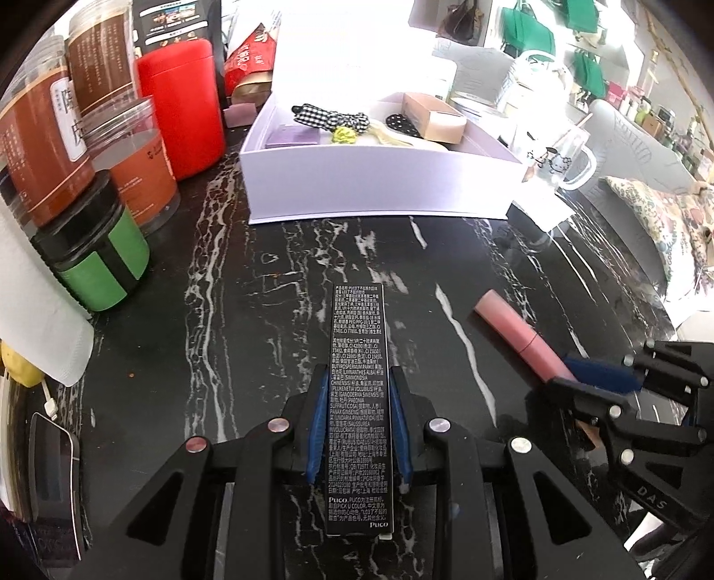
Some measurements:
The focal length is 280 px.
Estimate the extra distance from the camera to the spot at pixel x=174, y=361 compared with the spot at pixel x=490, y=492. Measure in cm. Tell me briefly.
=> My estimate is 2.9cm.
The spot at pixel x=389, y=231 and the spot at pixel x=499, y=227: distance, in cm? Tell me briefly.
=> Straight line: 10.5cm.
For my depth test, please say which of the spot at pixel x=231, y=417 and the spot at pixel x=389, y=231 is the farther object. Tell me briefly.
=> My answer is the spot at pixel x=389, y=231.
